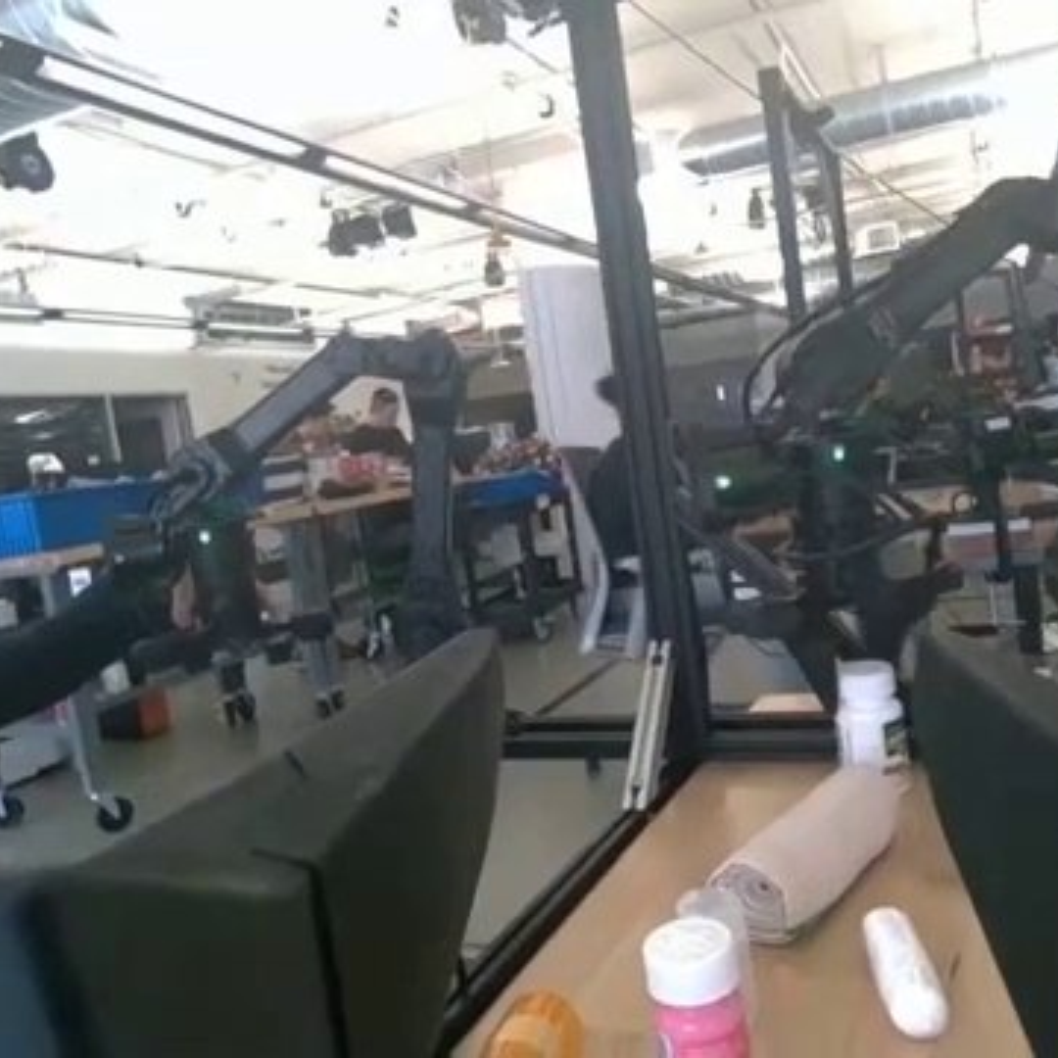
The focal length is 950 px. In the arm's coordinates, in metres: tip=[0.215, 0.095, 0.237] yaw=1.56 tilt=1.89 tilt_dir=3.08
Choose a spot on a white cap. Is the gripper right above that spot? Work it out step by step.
White cap: pixel (695, 968)
Where the gripper would land: below the image
Gap right in the image ≈ -0.009 m
Gap up in the image ≈ 0.257 m
Image right, in the arm's axes = (cos(yaw), sin(yaw)) = (cos(1.56), sin(1.56)) = (0.011, 1.000)
Image up, in the arm's axes = (-sin(yaw), cos(yaw)) = (-1.000, 0.011)
Move = gap right · image right + gap up · image up = -0.009 · (0.011, 1.000) + 0.257 · (-1.000, 0.011) = (-0.257, -0.006) m
Goal = tip + move = (0.215, 0.095) + (-0.257, -0.006) = (-0.042, 0.089) m
Length of the move = √((-0.257)² + (-0.006)²) = 0.257 m
Lined up (within 0.02 m)? 0.257 ≥ 0.02, so no
